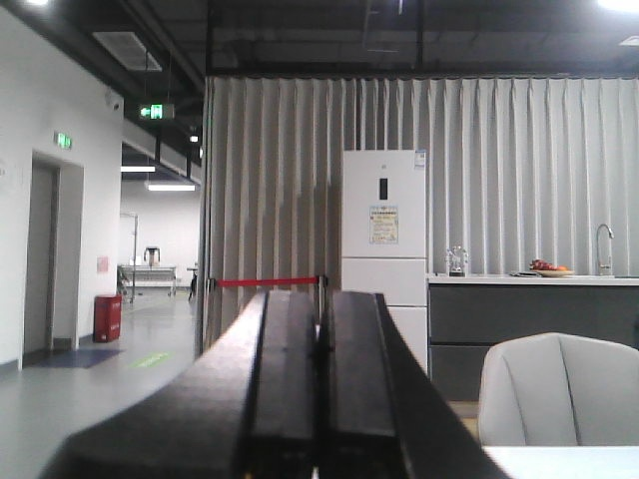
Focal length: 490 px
Question: How much distance separates the camera from the spot at pixel (412, 415)? Give it in millimeters. Answer in a sentence.
Answer: The distance between the lens and the spot at pixel (412, 415) is 75 mm.

Question: Would you say the spot at pixel (398, 217) or the spot at pixel (379, 405) is farther from the camera? Answer in a sentence.
Answer: Of the spot at pixel (398, 217) and the spot at pixel (379, 405), the one sitting further away is the spot at pixel (398, 217).

Question: Judging from the image, how far is the spot at pixel (217, 367) from the spot at pixel (379, 405)? Give it in millimeters. Answer in a sentence.
Answer: The spot at pixel (217, 367) and the spot at pixel (379, 405) are 27 mm apart.

Question: Compute the depth of the spot at pixel (383, 307) in camera coordinates. Give it in millimeters. Answer in a sentence.
Answer: The spot at pixel (383, 307) sits 107 mm from the camera.

Question: Does the spot at pixel (380, 459) fall at a range of less than 30 mm from the camera? Yes or no?
Answer: No

Question: Quick one: depth of the spot at pixel (217, 367)? Give it in millimeters. Answer in a sentence.
Answer: The spot at pixel (217, 367) is at a depth of 81 mm.

